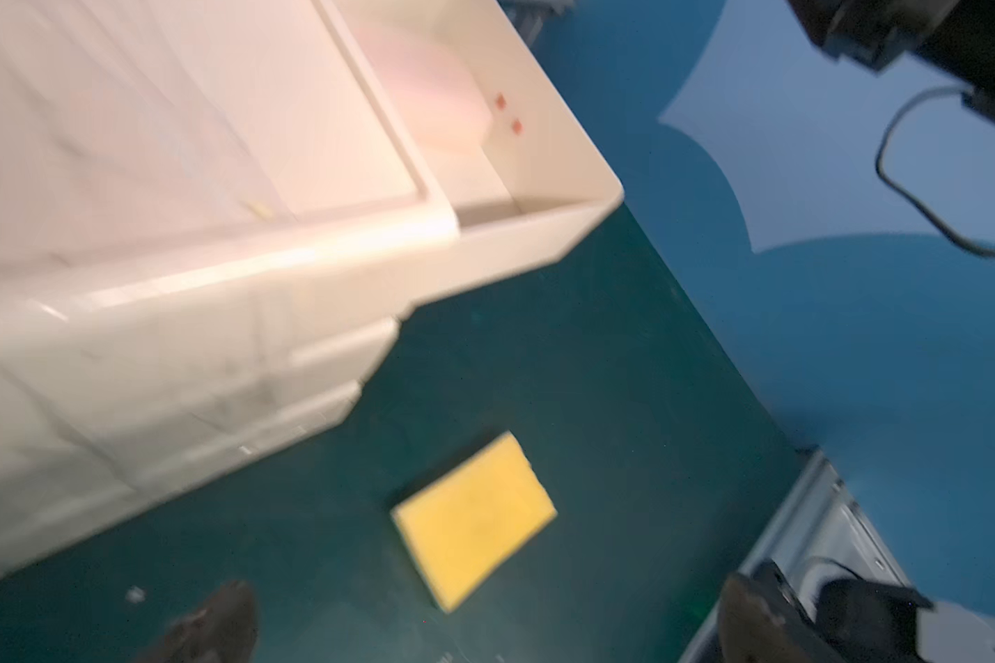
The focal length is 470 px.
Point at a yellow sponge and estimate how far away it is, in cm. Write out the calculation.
Location: (472, 517)
Endpoints: (416, 564), (537, 480)
Span in pixels = sqrt((537 - 416)^2 + (564 - 480)^2) = 147 px
Actual span: about 11.0 cm
Distance = focal length * actual span / span in pixels = 470 * 11.0 / 147 = 35.2 cm
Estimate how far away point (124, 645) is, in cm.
24.3
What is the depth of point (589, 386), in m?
0.468
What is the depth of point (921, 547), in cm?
54.2
